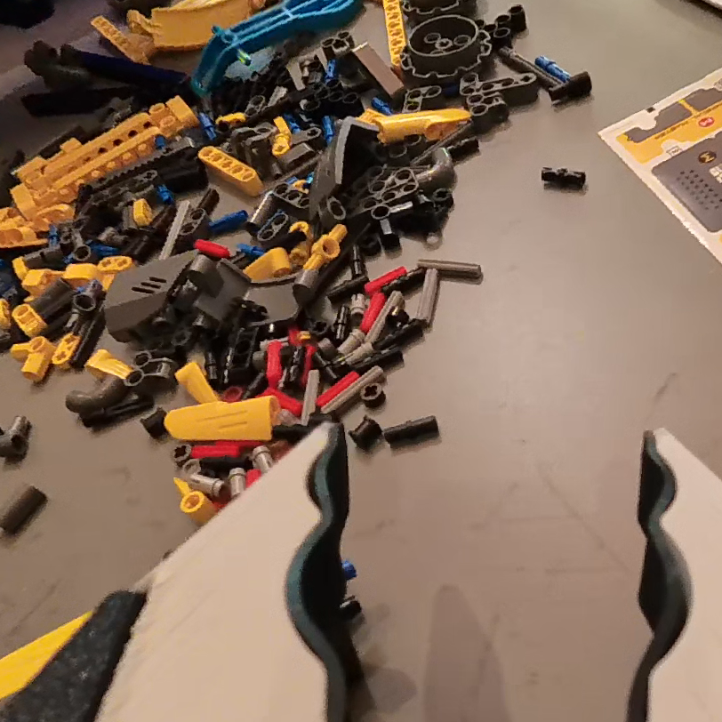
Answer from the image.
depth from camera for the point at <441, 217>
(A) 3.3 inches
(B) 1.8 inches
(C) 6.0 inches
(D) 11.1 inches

D

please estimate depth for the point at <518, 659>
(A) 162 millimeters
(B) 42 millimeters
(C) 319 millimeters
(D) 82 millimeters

A

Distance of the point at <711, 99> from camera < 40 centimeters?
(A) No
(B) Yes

B

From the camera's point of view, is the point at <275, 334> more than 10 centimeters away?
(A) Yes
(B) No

A

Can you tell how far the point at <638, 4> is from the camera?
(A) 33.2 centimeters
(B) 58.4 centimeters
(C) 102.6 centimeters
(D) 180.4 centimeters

A

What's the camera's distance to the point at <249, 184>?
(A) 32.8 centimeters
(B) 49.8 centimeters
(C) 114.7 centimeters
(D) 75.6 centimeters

A

